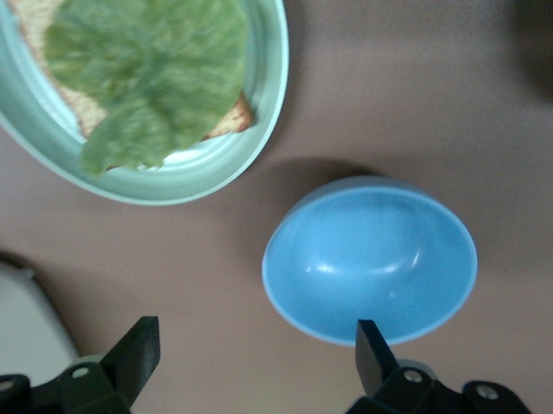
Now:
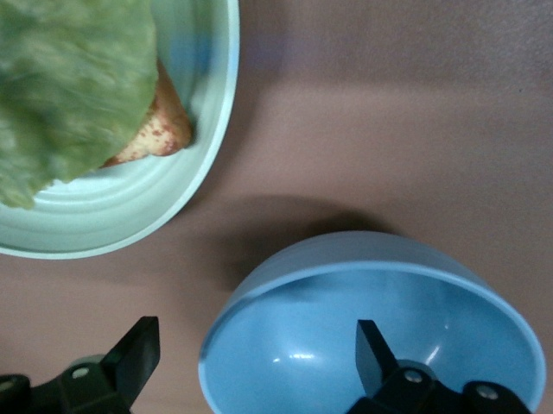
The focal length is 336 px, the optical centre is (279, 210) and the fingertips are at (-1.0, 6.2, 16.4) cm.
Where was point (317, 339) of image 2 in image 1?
[335, 256]
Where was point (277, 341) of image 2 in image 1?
[309, 256]
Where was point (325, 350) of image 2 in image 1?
[340, 263]
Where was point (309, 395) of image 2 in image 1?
[331, 296]
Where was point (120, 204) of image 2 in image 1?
[203, 167]
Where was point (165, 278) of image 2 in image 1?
[230, 218]
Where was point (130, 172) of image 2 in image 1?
[210, 146]
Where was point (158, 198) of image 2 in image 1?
[230, 161]
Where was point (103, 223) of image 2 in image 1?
[190, 181]
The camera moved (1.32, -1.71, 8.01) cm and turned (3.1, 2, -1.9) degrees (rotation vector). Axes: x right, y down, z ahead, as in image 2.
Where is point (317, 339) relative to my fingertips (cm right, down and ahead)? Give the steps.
Same point in image 1: (335, 256)
Lens distortion: small
Without the rotation = (335, 256) rotated by (-3.1, -2, 1.9) degrees = (322, 276)
Shift in y = 276 - 339 = -63 px
Pixels from centre = 276 - 210 = 66 px
Depth = (focal length · move down - pixels from centre · move ahead) / shift = (336 · (-1.71) - 66 · 8.01) / (-63) = (-574.56 - 528.66) / (-63) = -1103.22 / (-63) = 17.5 cm
Right of the camera = (x - centre x) · depth / focal length = (317 - 279) · 17.5 / 336 = 2.0 cm
Down from the camera = (y - centre y) · depth / focal length = (339 - 210) · 17.5 / 336 = 6.7 cm
Offset = (right, down, depth) - fingertips = (2.0, 6.7, 17.5) - (-1.0, 6.2, 16.4) = (3.0, 0.5, 1.1) cm
Between the fingers? maybe
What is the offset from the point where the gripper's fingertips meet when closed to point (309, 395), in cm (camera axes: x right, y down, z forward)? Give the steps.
Same point in image 1: (331, 296)
Lens distortion: small
Without the rotation = (331, 296) rotated by (-3.1, -2, 1.9) degrees = (317, 317)
Shift in y = 317 - 395 = -78 px
Pixels from centre = 317 - 210 = 107 px
Depth = (focal length · move down - pixels from centre · move ahead) / shift = (336 · (-1.71) - 107 · 8.01) / (-78) = (-574.56 - 857.07) / (-78) = -1431.63 / (-78) = 18.4 cm
Right of the camera = (x - centre x) · depth / focal length = (309 - 279) · 18.4 / 336 = 1.6 cm
Down from the camera = (y - centre y) · depth / focal length = (395 - 210) · 18.4 / 336 = 10.1 cm
Offset = (right, down, depth) - fingertips = (1.6, 10.1, 18.4) - (-1.0, 6.2, 16.4) = (2.6, 3.9, 2.0) cm
Between the fingers? no
